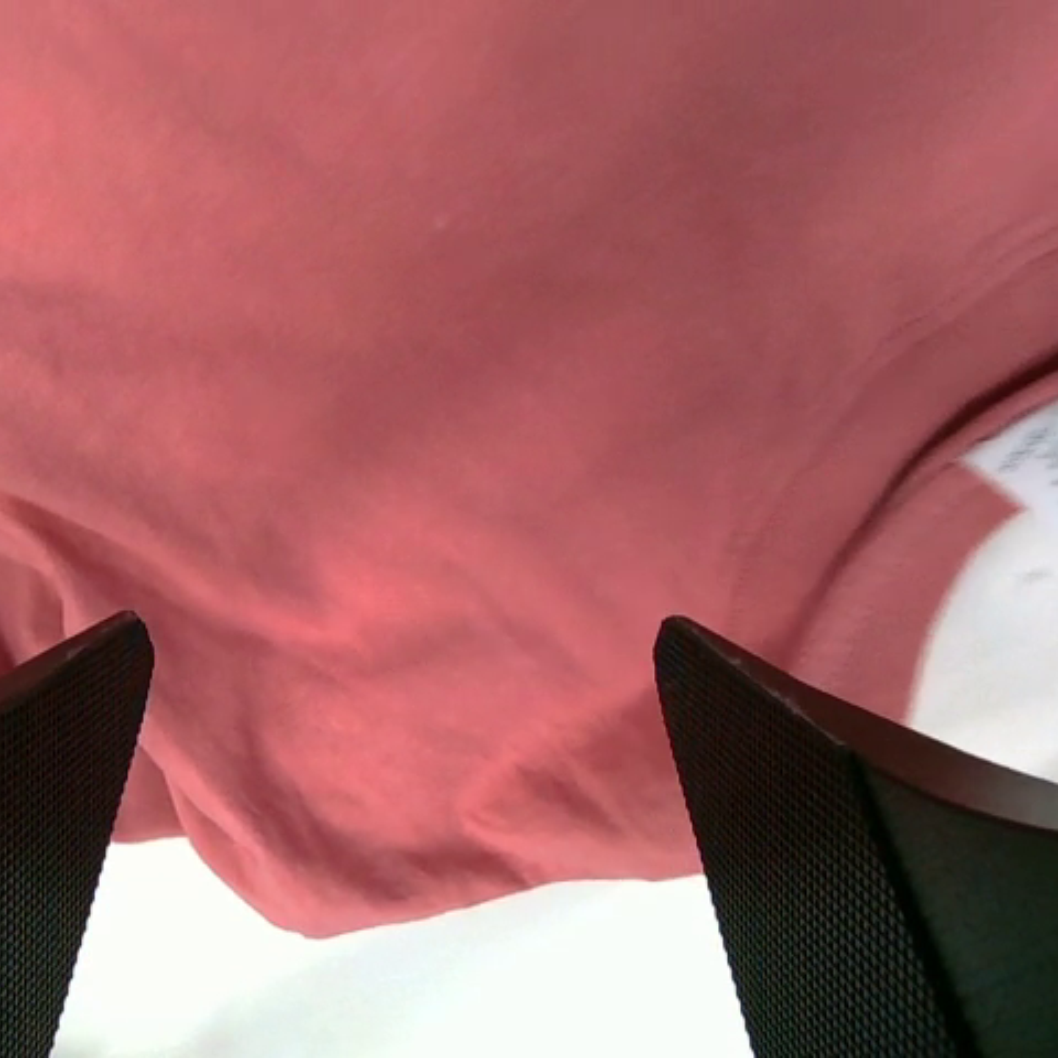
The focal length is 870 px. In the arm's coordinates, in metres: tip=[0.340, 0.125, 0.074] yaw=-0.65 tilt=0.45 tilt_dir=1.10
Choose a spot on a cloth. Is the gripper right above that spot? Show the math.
Cloth: pixel (406, 351)
Where the gripper would land: (421, 508)
Offset right in the picture ~ -0.004 m
Offset up in the picture ~ 0.037 m
Picture right, in the arm's axes = (cos(yaw), sin(yaw)) = (cos(-0.65), sin(-0.65)) = (0.796, -0.605)
Picture up, in the arm's axes = (-sin(yaw), cos(yaw)) = (0.605, 0.796)
Move = offset right * picture right + offset up * picture up = -0.004 * (0.796, -0.605) + 0.037 * (0.605, 0.796) = (0.019, 0.032) m
New position = tip + move = (0.340, 0.125) + (0.019, 0.032) = (0.359, 0.157) m
Length of the move = sqrt(0.019**2 + 0.032**2) = 0.037 m
Lined up (within 0.02 m)? 0.037 >= 0.02, so no
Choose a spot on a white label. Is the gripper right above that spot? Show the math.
White label: pixel (1054, 461)
Where the gripper would land: (421, 508)
Offset right in the picture ~ 0.131 m
Offset up in the picture ~ 0.019 m
Picture right, in the arm's axes = (cos(yaw), sin(yaw)) = (cos(-0.65), sin(-0.65)) = (0.796, -0.605)
Picture up, in the arm's axes = (-sin(yaw), cos(yaw)) = (0.605, 0.796)
Move = offset right * picture right + offset up * picture up = 0.131 * (0.796, -0.605) + 0.019 * (0.605, 0.796) = (0.116, -0.064) m
New position = tip + move = (0.340, 0.125) + (0.116, -0.064) = (0.456, 0.061) m
Length of the move = sqrt(0.116**2 + (-0.064)**2) = 0.132 m
Lined up (within 0.02 m)? 0.132 >= 0.02, so no
